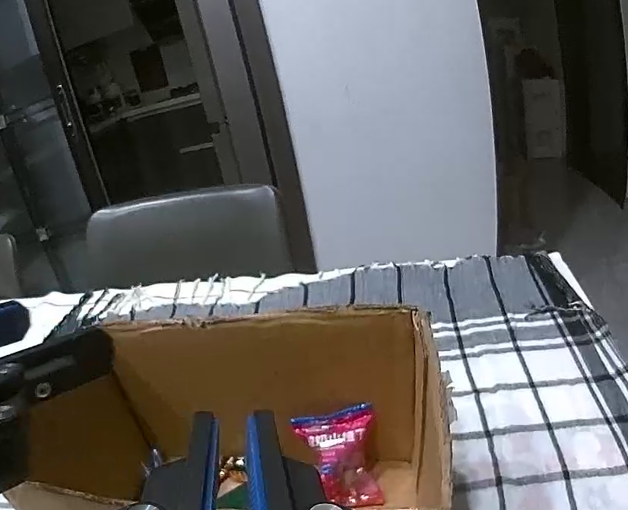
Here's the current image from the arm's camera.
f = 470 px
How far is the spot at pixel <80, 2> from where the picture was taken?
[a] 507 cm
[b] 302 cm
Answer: [b] 302 cm
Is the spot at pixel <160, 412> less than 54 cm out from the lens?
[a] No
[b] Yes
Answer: [b] Yes
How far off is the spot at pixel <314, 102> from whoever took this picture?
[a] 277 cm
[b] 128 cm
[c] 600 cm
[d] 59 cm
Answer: [b] 128 cm
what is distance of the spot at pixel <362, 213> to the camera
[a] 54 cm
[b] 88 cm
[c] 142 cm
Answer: [c] 142 cm
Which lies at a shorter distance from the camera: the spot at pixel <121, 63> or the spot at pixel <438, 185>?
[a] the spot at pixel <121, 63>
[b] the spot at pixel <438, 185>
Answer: [b] the spot at pixel <438, 185>
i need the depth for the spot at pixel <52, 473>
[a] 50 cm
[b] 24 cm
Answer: [b] 24 cm
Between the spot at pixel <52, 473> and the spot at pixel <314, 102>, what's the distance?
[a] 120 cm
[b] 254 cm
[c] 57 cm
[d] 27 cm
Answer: [a] 120 cm
